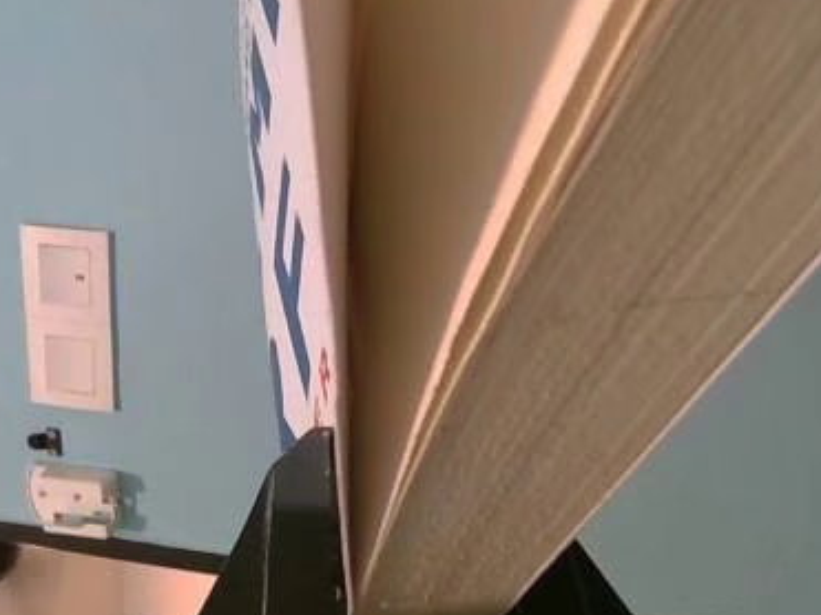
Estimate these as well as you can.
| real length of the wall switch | 152 mm. |
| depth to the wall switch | 756 mm. |
